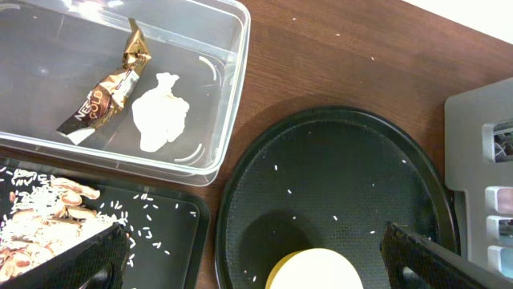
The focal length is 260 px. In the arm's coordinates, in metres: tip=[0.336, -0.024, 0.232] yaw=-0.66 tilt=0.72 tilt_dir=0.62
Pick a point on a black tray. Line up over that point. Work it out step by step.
Black tray: at (355, 169)
Spot straight below the gripper: (208, 214)
Gap right in the picture ≈ 0.214 m
Gap up in the picture ≈ 0.064 m
Picture right, in the arm's axes = (cos(yaw), sin(yaw)) = (cos(-0.66), sin(-0.66)) = (0.790, -0.613)
Picture up, in the arm's axes = (-sin(yaw), cos(yaw)) = (0.613, 0.790)
Move = gap right × picture right + gap up × picture up = 0.214 × (0.790, -0.613) + 0.064 × (0.613, 0.790) = (0.208, -0.081) m
Goal = tip + move = (0.336, -0.024) + (0.208, -0.081) = (0.544, -0.105) m
Distance to move = √(0.208² + (-0.081)²) = 0.223 m
Already lined up (within 0.02 m)? 0.223 ≥ 0.02, so no
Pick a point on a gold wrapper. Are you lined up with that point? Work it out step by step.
Gold wrapper: at (109, 95)
Spot straight below the gripper: (208, 214)
Gap right in the picture ≈ -0.119 m
Gap up in the picture ≈ 0.132 m
Picture right, in the arm's axes = (cos(yaw), sin(yaw)) = (cos(-0.66), sin(-0.66)) = (0.790, -0.613)
Picture up, in the arm's axes = (-sin(yaw), cos(yaw)) = (0.613, 0.790)
Move = gap right × picture right + gap up × picture up = -0.119 × (0.790, -0.613) + 0.132 × (0.613, 0.790) = (-0.013, 0.177) m
Goal = tip + move = (0.336, -0.024) + (-0.013, 0.177) = (0.323, 0.153) m
Distance to move = √((-0.013)² + 0.177²) = 0.177 m
Lined up (within 0.02 m)? 0.177 ≥ 0.02, so no
